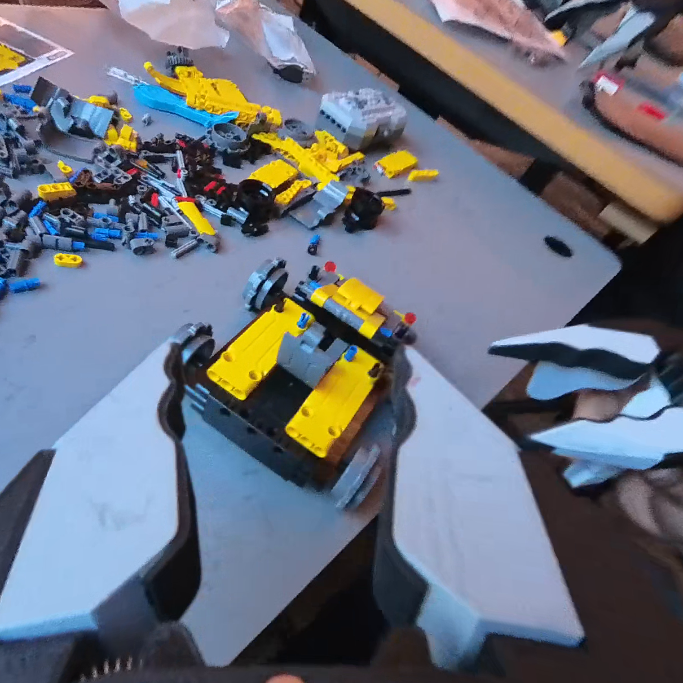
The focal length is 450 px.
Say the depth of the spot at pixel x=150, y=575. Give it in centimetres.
6.1 centimetres.
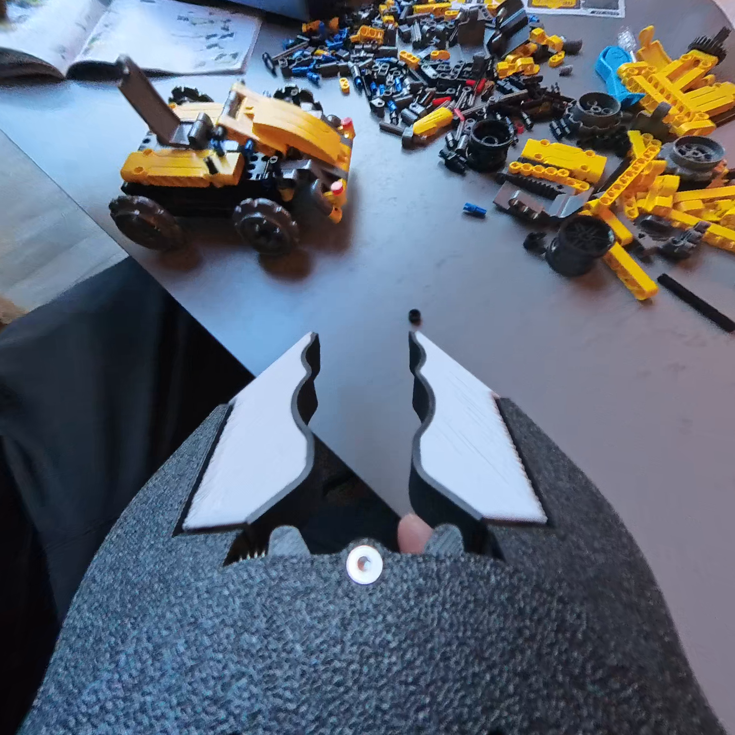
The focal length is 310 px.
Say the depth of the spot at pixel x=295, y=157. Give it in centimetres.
19.7 centimetres.
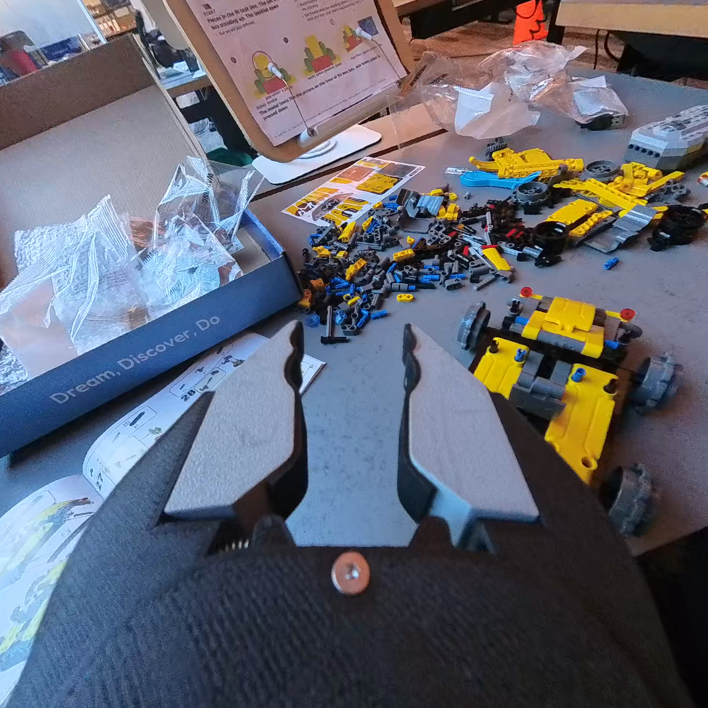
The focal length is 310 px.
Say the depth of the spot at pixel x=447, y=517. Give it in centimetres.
6.6 centimetres.
